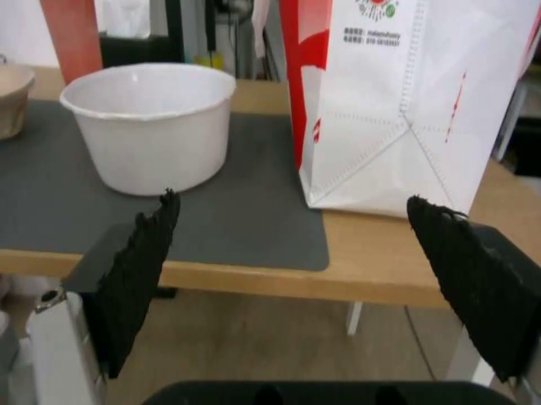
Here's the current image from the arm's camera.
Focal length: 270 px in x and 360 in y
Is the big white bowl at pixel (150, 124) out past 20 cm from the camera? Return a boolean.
true
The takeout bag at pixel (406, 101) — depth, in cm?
That's 30.8 cm.
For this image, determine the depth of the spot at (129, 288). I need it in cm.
Looks like 8.3 cm.
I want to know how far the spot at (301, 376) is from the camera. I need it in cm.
103.6 cm from the camera.
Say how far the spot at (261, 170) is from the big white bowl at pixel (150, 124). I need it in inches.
About 7.3 in, straight-line.
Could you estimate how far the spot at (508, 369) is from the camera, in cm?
It's roughly 7.6 cm from the lens.
